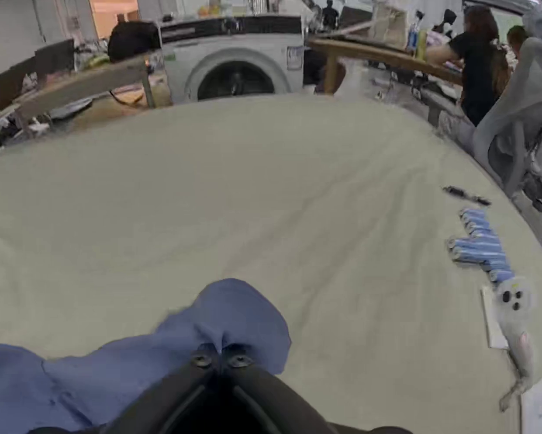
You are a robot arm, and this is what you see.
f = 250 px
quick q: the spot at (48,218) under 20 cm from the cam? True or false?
False.
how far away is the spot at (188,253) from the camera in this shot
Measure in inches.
Looks like 10.7 in.
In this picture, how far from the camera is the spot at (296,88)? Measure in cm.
About 100.7 cm from the camera.
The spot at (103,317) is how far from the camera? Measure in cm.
Depth: 20.2 cm.
